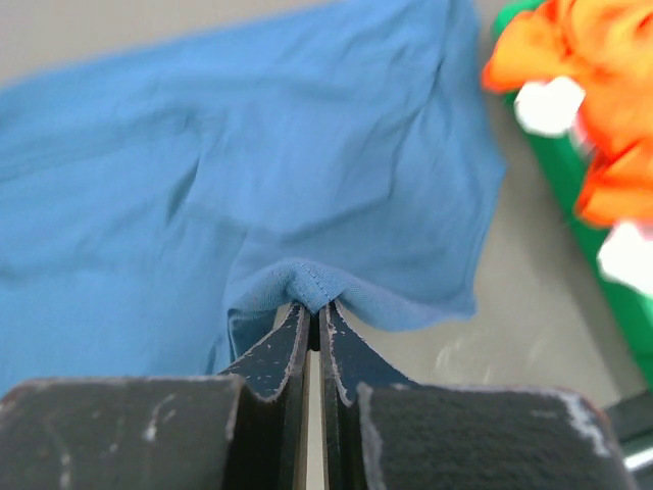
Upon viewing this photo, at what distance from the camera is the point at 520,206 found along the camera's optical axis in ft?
1.187

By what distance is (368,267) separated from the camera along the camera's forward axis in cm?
35.4

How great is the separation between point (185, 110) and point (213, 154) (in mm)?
54

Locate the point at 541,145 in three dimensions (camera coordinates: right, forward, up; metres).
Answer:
(0.187, 0.345, 0.089)

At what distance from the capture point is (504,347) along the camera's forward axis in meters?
0.341

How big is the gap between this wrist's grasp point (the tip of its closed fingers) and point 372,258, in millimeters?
212

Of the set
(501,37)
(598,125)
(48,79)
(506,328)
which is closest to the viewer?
(598,125)

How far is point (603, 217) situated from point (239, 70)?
0.332 meters

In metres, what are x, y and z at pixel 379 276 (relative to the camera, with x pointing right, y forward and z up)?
(0.046, 0.353, -0.024)

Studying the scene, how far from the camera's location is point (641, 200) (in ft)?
0.819

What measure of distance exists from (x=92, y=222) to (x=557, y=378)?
17.07 inches

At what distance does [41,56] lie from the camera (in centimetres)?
40.2

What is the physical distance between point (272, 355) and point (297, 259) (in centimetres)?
26.7

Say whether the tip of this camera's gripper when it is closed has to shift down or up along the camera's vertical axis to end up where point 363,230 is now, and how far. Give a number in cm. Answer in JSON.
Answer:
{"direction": "up", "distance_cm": 3.6}

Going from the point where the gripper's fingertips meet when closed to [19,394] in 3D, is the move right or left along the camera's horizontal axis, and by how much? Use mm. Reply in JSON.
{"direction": "left", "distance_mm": 22}

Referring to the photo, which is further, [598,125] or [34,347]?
[34,347]

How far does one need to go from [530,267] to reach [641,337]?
94 mm

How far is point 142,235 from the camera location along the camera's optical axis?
1.188 ft

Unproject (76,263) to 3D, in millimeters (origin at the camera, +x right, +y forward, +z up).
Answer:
(-229, 362, -14)

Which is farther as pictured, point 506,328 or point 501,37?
point 506,328

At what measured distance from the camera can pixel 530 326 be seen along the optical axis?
13.49 inches

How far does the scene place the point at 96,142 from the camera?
37.5 centimetres

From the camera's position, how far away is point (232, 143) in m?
0.370

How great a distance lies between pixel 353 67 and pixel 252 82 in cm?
9.7

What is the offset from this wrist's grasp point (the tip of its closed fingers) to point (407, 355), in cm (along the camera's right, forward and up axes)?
(7.3, 19.2, -7.2)

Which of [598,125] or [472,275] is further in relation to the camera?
[472,275]

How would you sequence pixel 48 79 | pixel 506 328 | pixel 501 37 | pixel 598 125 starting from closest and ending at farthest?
pixel 598 125 → pixel 501 37 → pixel 506 328 → pixel 48 79
